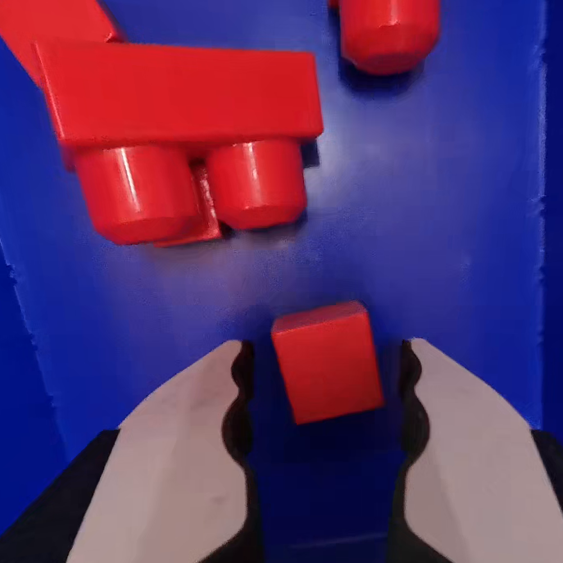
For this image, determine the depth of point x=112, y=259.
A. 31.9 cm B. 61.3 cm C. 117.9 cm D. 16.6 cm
D
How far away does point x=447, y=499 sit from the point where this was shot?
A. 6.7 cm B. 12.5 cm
A
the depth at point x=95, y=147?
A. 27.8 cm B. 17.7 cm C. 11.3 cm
C
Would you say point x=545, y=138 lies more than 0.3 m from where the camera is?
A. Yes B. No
B
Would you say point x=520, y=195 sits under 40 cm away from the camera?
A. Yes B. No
A
